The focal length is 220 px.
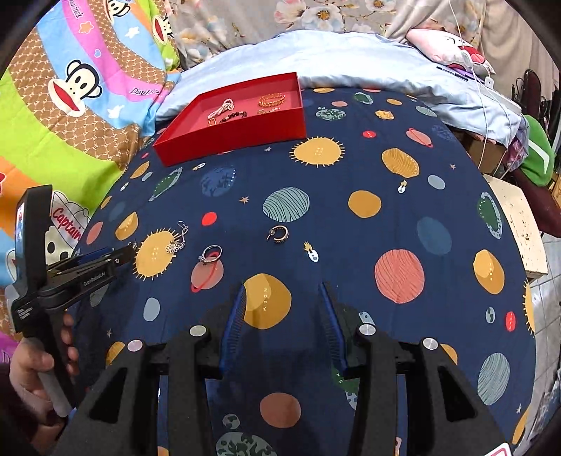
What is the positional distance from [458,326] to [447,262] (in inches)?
2.33

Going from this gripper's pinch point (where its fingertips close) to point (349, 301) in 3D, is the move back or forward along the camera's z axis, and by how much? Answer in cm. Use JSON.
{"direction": "forward", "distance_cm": 2.7}

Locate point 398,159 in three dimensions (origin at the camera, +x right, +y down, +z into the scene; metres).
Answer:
(0.148, -0.098, 0.235)

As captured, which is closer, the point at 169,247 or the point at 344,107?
the point at 169,247

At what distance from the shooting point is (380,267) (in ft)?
0.55

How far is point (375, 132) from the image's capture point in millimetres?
275

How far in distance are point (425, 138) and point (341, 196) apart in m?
0.20

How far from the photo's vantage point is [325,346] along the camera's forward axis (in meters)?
0.14

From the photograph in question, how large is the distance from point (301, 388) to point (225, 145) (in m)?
0.31

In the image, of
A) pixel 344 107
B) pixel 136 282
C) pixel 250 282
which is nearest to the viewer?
pixel 250 282

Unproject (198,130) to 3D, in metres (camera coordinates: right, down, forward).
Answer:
(-0.117, -0.150, 0.267)

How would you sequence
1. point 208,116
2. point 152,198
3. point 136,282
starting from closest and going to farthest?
point 136,282 → point 152,198 → point 208,116

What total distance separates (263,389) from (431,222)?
210mm

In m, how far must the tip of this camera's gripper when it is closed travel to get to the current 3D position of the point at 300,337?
0.04

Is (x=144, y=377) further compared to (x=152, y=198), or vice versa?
(x=152, y=198)

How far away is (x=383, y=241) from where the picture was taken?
0.586ft

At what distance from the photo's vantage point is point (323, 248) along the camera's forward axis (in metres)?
0.19

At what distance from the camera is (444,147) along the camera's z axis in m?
0.24

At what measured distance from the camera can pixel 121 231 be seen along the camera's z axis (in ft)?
0.84

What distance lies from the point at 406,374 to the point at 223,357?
0.239 ft

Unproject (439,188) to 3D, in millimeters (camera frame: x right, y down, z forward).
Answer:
(184, -56, 200)

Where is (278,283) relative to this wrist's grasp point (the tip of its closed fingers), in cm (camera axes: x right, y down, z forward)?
(-0.4, 0.3, 4.7)

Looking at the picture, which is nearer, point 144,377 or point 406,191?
point 144,377

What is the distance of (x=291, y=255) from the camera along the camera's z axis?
0.19 m

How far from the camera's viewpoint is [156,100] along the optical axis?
18.93 inches

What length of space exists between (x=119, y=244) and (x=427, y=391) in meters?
0.34

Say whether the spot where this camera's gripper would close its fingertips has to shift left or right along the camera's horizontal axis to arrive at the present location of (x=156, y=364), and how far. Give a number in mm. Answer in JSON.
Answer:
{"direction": "left", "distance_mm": 49}
